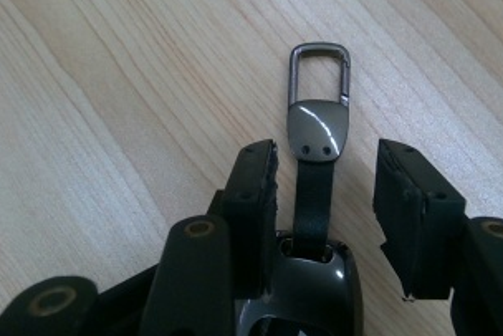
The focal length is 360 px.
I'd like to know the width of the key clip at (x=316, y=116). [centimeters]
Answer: Close to 2.1 centimeters.
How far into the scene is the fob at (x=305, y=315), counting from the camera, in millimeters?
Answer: Depth: 88 millimeters.
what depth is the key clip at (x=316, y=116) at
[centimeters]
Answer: Estimated at 11.9 centimeters.
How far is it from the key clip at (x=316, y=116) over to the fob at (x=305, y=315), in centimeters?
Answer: Just about 6.0 centimeters.
